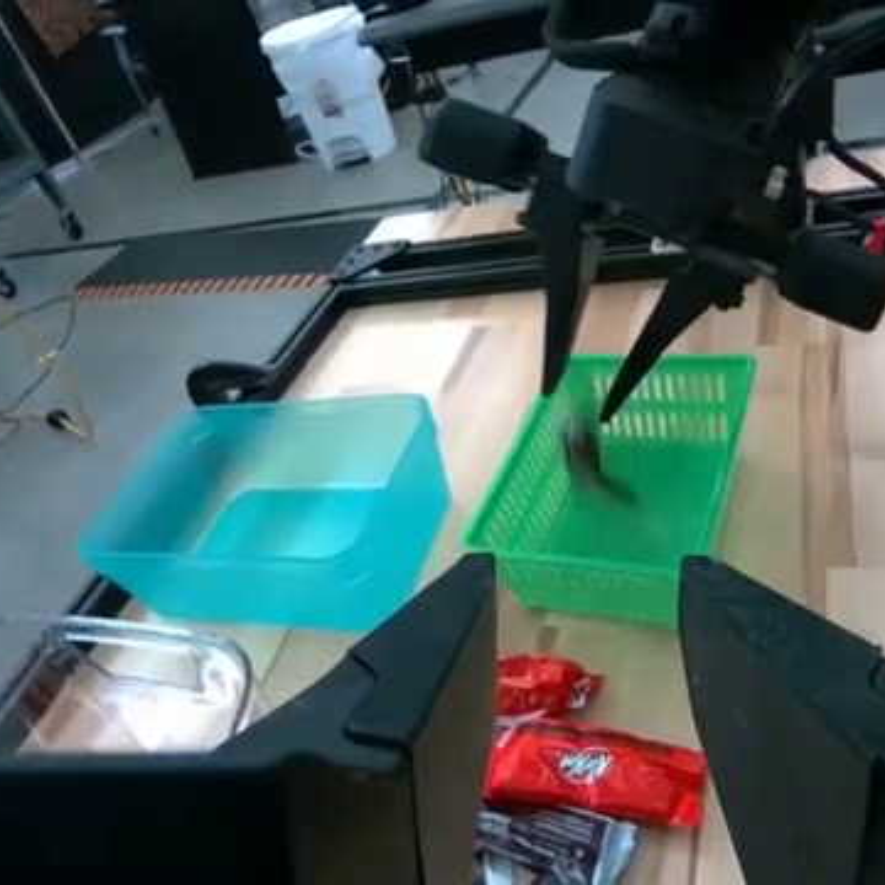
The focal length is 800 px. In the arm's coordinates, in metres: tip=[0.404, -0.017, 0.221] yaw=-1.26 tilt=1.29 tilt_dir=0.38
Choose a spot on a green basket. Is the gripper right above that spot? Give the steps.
Green basket: pixel (569, 519)
Where the gripper would land: below the picture
Gap right in the picture ≈ -0.033 m
Gap up in the picture ≈ 0.252 m
Picture right, in the arm's axes = (cos(yaw), sin(yaw)) = (cos(-1.26), sin(-1.26)) = (0.306, -0.952)
Picture up, in the arm's axes = (-sin(yaw), cos(yaw)) = (0.952, 0.306)
Move = gap right × picture right + gap up × picture up = -0.033 × (0.306, -0.952) + 0.252 × (0.952, 0.306) = (0.230, 0.109) m
New position = tip + move = (0.404, -0.017) + (0.230, 0.109) = (0.634, 0.092) m
Distance to move = √(0.230² + 0.109²) = 0.255 m
Lined up (within 0.02 m)? 0.255 ≥ 0.02, so no
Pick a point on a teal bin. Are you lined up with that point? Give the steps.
Teal bin: pixel (269, 527)
Where the gripper would land: below the picture
Gap right in the picture ≈ -0.225 m
Gap up in the picture ≈ 0.299 m
Picture right, in the arm's axes = (cos(yaw), sin(yaw)) = (cos(-1.26), sin(-1.26)) = (0.306, -0.952)
Picture up, in the arm's axes = (-sin(yaw), cos(yaw)) = (0.952, 0.306)
Move = gap right × picture right + gap up × picture up = -0.225 × (0.306, -0.952) + 0.299 × (0.952, 0.306) = (0.216, 0.306) m
New position = tip + move = (0.404, -0.017) + (0.216, 0.306) = (0.620, 0.289) m
Distance to move = √(0.216² + 0.306²) = 0.375 m
Lined up (within 0.02 m)? 0.375 ≥ 0.02, so no
